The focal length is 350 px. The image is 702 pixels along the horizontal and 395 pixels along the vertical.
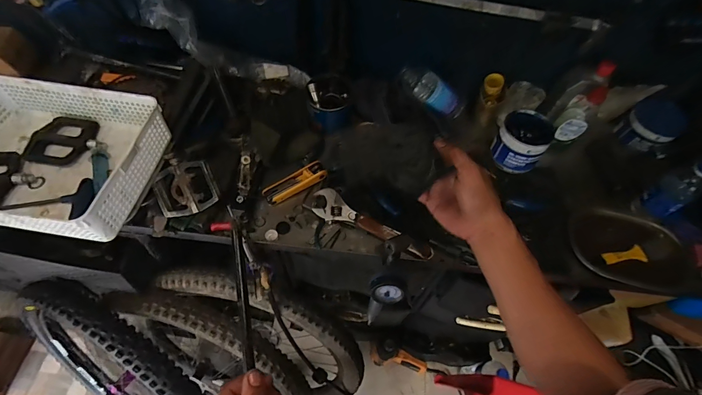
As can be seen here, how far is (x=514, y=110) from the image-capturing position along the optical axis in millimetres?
789

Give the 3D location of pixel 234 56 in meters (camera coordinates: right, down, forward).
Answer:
(-0.264, -0.319, 0.802)

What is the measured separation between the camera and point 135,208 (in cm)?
58.0

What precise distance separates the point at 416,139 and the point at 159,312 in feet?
2.293

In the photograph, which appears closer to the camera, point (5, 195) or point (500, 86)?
point (5, 195)

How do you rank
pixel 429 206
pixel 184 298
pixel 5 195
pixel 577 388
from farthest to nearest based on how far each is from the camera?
1. pixel 184 298
2. pixel 5 195
3. pixel 429 206
4. pixel 577 388

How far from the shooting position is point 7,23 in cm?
73.6

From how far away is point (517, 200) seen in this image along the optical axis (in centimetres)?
73.5

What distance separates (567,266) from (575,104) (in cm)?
33.9

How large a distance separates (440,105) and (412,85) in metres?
0.076

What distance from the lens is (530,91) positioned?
30.19 inches

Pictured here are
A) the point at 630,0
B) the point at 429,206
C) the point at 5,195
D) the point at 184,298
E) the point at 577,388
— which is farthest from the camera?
the point at 184,298

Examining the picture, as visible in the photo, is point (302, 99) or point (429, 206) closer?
point (429, 206)

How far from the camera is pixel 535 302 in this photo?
15.99 inches

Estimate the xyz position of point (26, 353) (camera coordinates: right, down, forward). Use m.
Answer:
(-1.155, 0.556, 1.257)

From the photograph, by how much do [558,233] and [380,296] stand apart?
1.226ft

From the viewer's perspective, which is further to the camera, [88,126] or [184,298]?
[184,298]

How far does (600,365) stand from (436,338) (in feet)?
3.128

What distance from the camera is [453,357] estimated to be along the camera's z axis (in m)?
1.204

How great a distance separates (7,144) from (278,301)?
58.4 centimetres

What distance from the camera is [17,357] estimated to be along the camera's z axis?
1.249 meters

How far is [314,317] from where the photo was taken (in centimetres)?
82.8

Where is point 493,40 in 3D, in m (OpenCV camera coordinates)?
(0.289, -0.317, 0.714)
